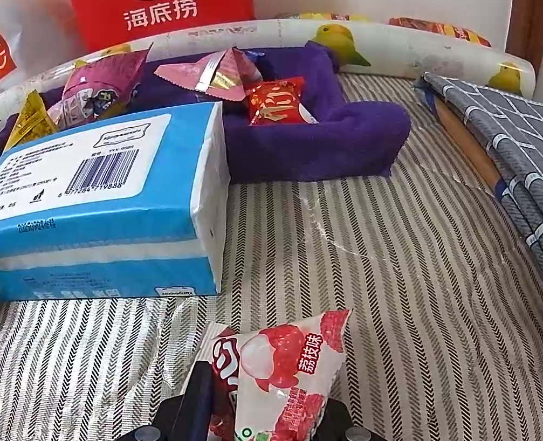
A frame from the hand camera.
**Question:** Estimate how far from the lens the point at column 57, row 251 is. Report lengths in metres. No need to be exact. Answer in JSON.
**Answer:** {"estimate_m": 0.12}

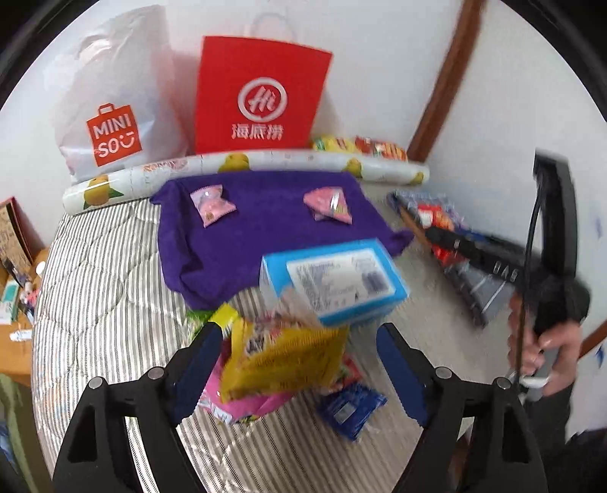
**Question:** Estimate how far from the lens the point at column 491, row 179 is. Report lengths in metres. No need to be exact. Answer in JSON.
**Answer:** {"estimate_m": 0.48}

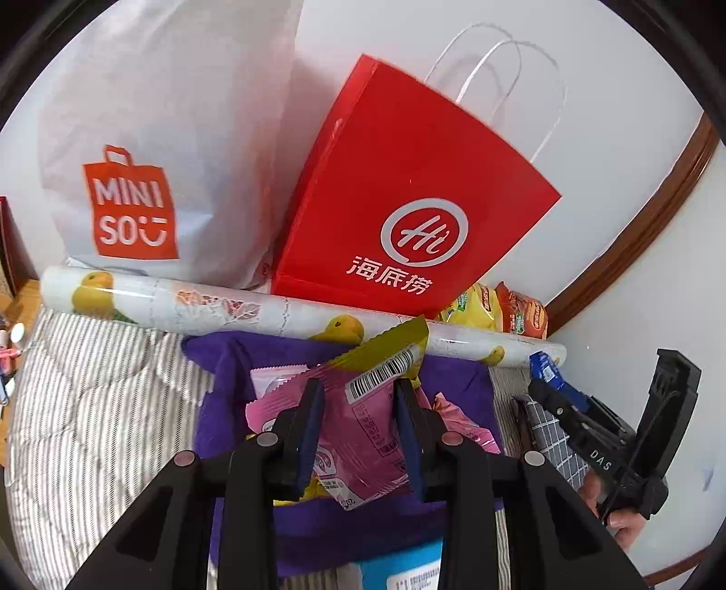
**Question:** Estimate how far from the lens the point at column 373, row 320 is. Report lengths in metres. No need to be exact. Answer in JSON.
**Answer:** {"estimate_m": 0.28}

